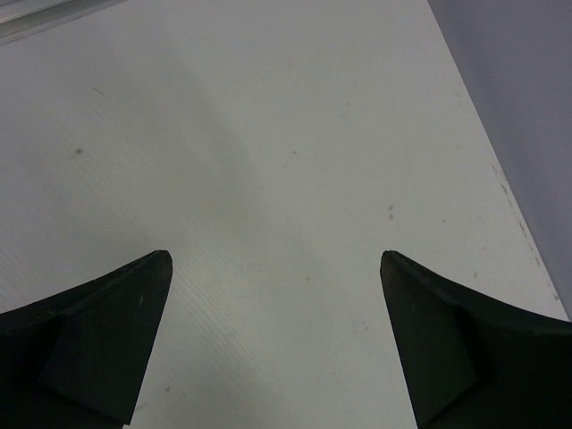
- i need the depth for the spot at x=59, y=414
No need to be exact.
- 8cm.
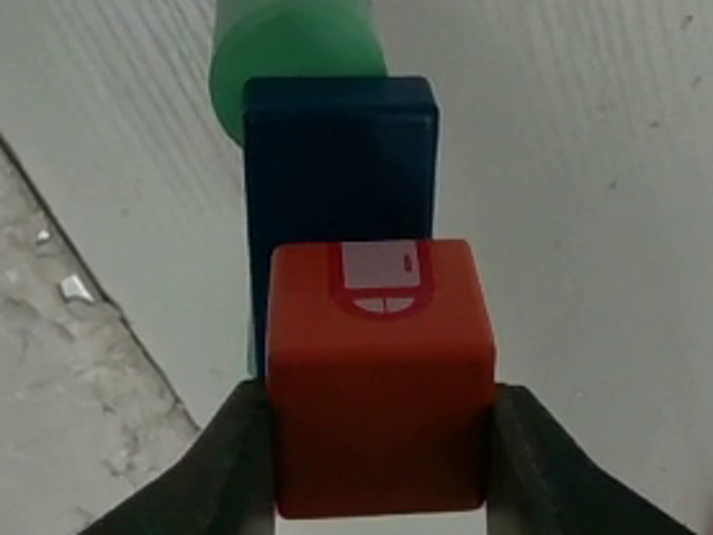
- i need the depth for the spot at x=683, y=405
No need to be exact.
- 33cm.
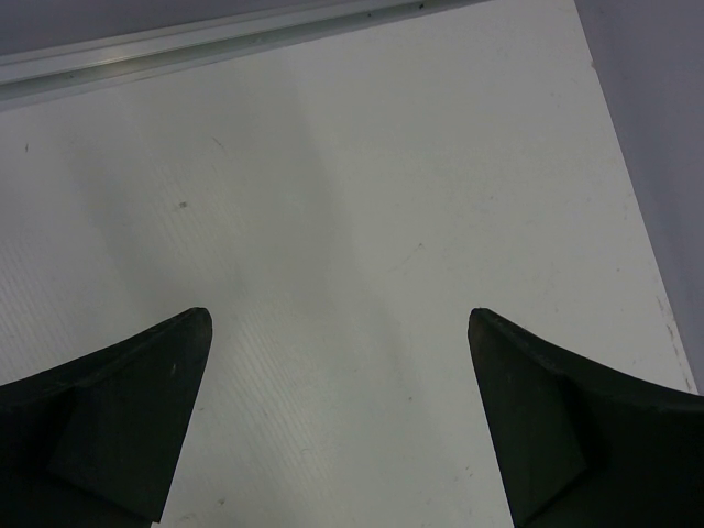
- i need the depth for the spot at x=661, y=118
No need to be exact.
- 47cm.
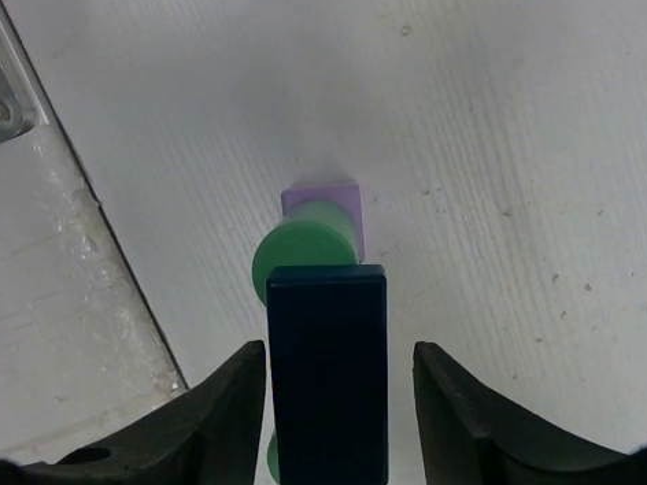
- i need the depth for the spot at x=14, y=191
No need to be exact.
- 23cm.
